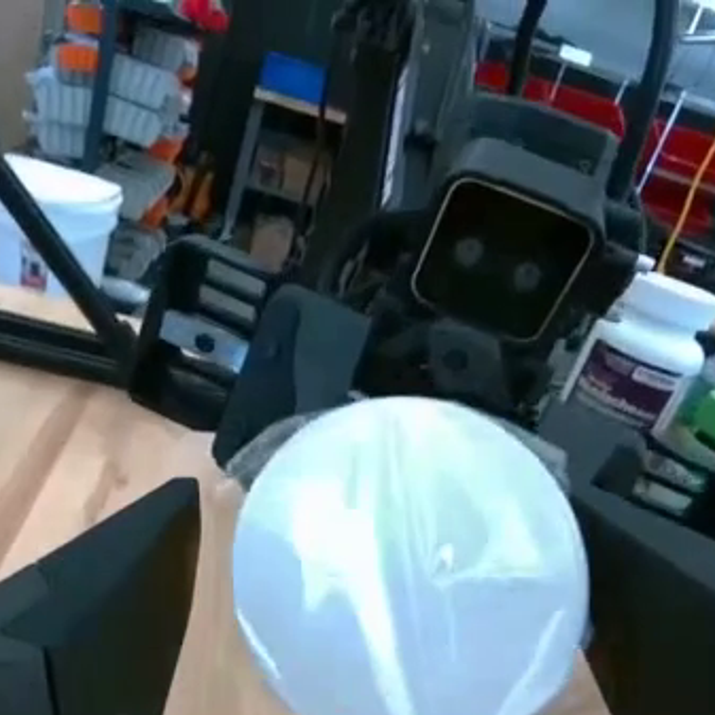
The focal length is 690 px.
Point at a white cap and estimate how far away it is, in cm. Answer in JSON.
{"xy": [408, 573], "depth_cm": 8.3}
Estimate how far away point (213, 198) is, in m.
4.18
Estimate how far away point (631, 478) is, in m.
0.19
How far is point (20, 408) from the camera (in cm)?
59.5
